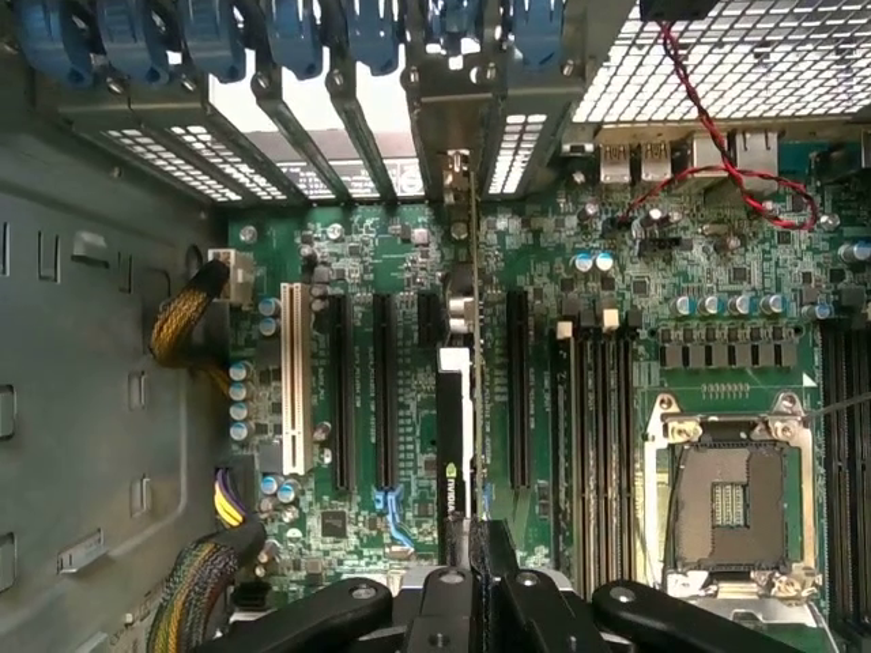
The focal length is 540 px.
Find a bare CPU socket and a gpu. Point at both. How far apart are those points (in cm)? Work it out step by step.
Bare CPU socket: at (730, 504), depth ≈ 24.3 cm
Gpu: at (462, 408), depth ≈ 18.3 cm
Gap in the image plane ≈ 13.6 cm
Depth gap = 24.3 − 18.3 = 6.0 cm
Distance = √(gap in the image plane² + depth gap²) = √(13.6² + 6.0²) = 14.9 cm
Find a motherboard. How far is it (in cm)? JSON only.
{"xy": [408, 450], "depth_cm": 25.0}
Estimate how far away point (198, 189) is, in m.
0.220
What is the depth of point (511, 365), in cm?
24.8
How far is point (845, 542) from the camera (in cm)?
24.1
